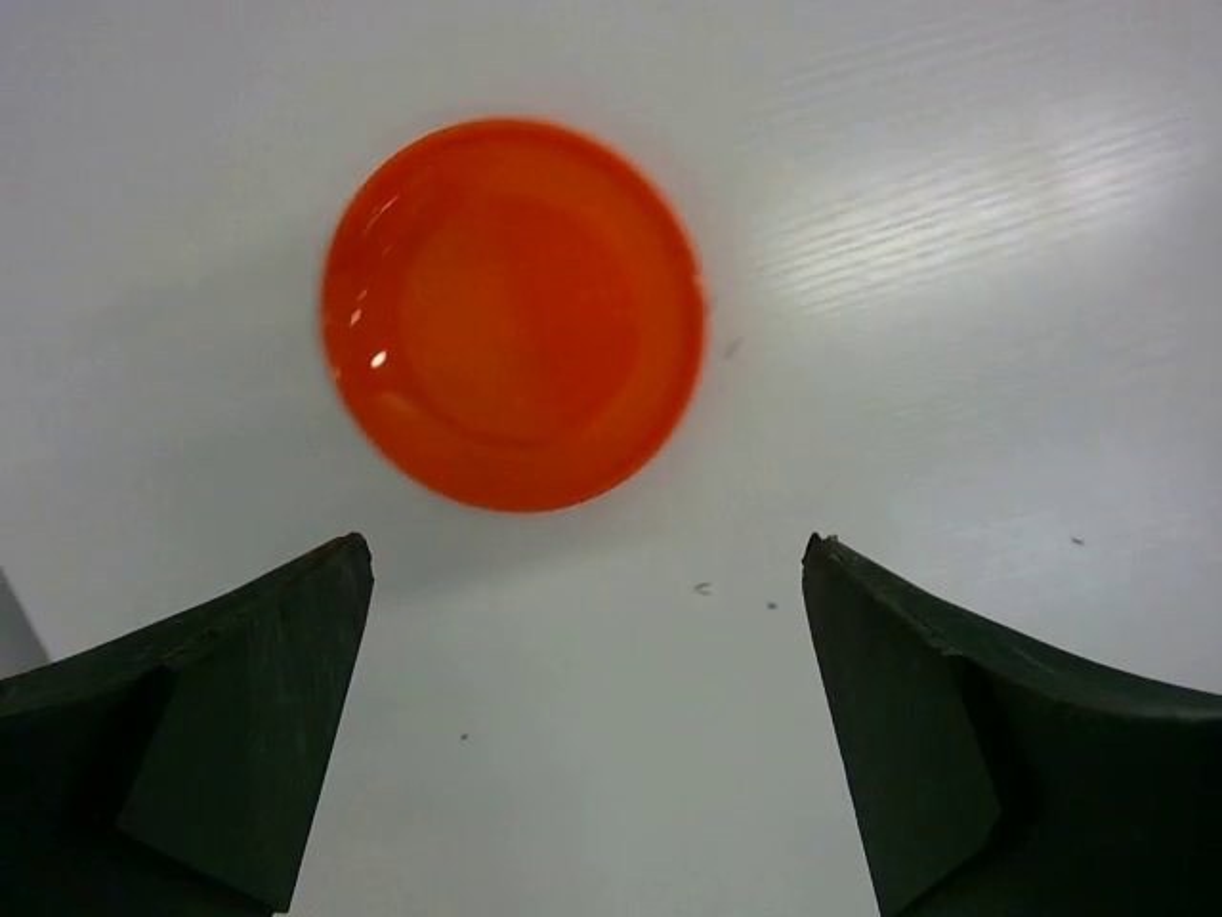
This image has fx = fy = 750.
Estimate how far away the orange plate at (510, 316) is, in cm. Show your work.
True size ≈ 15.2 cm
Edges: (512, 119), (512, 511)
Apparent size = 511 − 119 = 392 px
Distance = focal length × true size ÷ apparent size = 750 × 15.2 ÷ 392 = 29.1 cm
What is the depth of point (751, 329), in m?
0.30
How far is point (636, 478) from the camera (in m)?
0.32
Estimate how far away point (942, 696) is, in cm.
8.6
